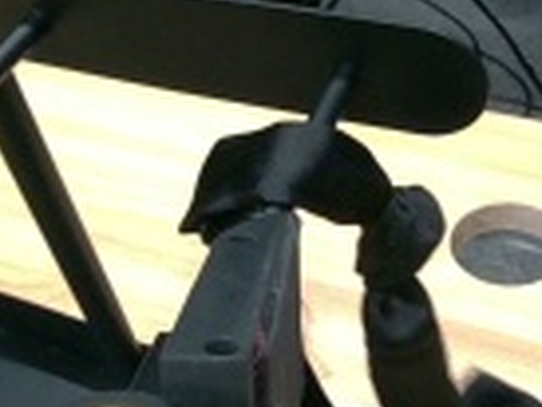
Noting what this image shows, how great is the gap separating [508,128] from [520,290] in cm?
10.7

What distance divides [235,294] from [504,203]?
1.026 ft

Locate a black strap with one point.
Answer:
(381, 274)

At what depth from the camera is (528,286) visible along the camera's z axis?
342 mm

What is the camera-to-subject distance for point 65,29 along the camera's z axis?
7.16 inches

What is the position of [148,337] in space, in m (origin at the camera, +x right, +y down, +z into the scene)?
(-0.049, 0.055, 0.358)

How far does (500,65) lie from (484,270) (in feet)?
4.101

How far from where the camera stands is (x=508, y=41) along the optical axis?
1.564 metres

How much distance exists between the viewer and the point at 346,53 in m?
0.156

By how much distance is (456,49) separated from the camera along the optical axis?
0.479 feet

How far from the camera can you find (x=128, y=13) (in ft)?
0.564

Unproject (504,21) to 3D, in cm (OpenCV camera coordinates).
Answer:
(44.8, -34.8, 162.8)

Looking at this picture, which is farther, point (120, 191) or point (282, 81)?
point (120, 191)

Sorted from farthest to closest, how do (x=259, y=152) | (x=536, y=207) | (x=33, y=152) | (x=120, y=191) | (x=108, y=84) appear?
1. (x=108, y=84)
2. (x=120, y=191)
3. (x=536, y=207)
4. (x=33, y=152)
5. (x=259, y=152)

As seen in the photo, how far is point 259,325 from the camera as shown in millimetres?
80

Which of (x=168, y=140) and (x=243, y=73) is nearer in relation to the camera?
(x=243, y=73)

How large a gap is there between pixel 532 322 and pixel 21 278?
22.3 cm

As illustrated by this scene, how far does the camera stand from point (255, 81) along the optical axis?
0.169m
